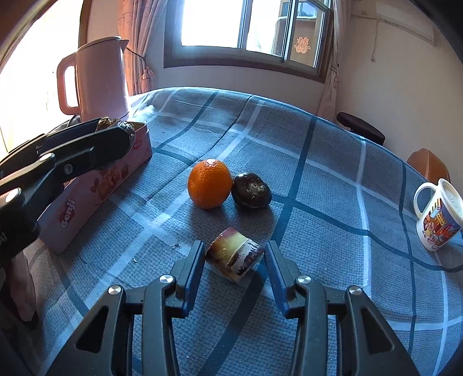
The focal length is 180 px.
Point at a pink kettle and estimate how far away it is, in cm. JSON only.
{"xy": [94, 105], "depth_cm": 26.3}
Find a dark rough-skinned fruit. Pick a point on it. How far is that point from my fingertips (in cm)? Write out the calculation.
Where the fingertips would meet: at (234, 248), depth ~ 12.9 cm
Dark rough-skinned fruit: at (249, 191), depth ~ 16.4 cm
Ahead = object depth - fingertip depth = 16.4 - 12.9 = 3.5 cm
Right of the fingertips ~ 1.4 cm
Down from the fingertips ~ -4.4 cm
Distance = sqrt(ahead**2 + right**2 + down**2) = sqrt(3.5**2 + 1.4**2 + (-4.4)**2) = 5.8 cm
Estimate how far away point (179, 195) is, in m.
0.19
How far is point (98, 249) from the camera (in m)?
0.13
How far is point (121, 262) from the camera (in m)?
0.12
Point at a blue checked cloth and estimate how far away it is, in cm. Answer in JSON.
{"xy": [340, 216], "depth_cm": 18.5}
